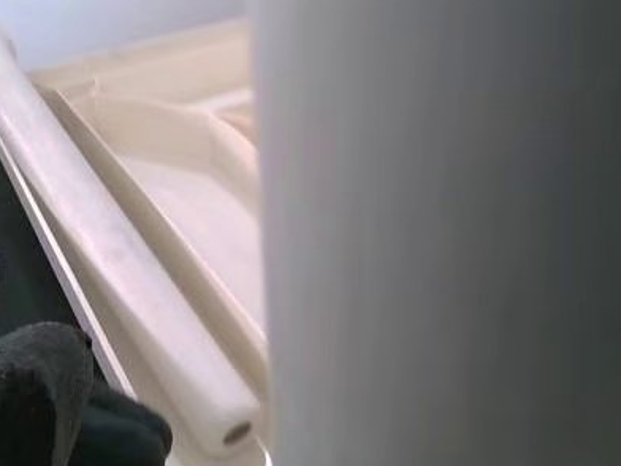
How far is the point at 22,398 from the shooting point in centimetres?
7.2

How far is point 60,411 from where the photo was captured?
0.079m

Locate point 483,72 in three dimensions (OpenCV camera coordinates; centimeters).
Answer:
(1.7, -1.5, 6.5)

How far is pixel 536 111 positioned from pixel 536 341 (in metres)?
0.025

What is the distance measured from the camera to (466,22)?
0.065 m

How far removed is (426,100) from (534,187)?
0.55 inches

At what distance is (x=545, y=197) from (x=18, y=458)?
0.062 metres

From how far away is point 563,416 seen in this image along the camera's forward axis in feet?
0.246

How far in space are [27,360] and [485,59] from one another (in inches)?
2.50

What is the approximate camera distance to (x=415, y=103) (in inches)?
2.77

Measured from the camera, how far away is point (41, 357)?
0.265 ft

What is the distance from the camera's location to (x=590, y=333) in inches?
2.72

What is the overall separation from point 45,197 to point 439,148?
25.5 cm

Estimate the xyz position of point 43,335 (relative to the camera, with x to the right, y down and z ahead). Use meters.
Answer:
(-0.038, 0.014, 0.086)

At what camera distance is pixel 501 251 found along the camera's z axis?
69mm

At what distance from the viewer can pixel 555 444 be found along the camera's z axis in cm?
7.7

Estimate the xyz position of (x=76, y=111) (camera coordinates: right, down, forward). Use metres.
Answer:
(-0.156, -0.081, 0.417)
